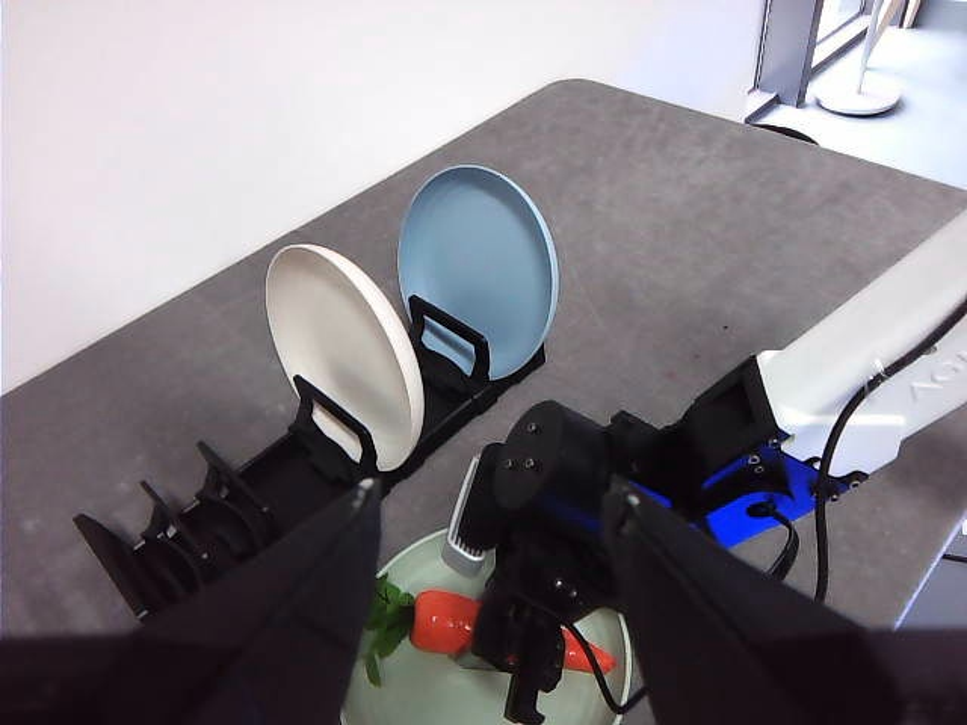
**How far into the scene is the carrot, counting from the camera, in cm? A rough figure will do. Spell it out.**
Forty-eight centimetres

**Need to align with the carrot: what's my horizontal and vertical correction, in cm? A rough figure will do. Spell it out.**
Three centimetres left / twenty-six centimetres down

